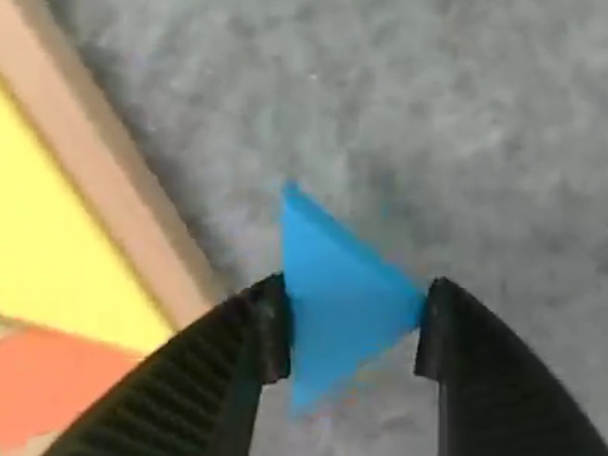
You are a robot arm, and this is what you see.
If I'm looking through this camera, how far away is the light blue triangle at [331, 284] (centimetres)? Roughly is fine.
approx. 13 centimetres
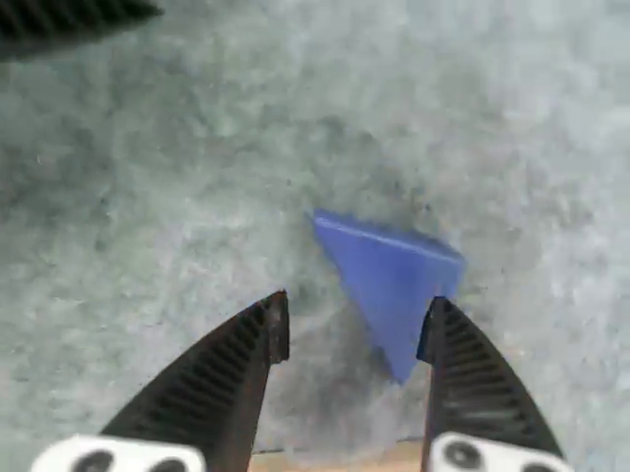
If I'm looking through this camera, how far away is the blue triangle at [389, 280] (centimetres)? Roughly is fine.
approx. 13 centimetres
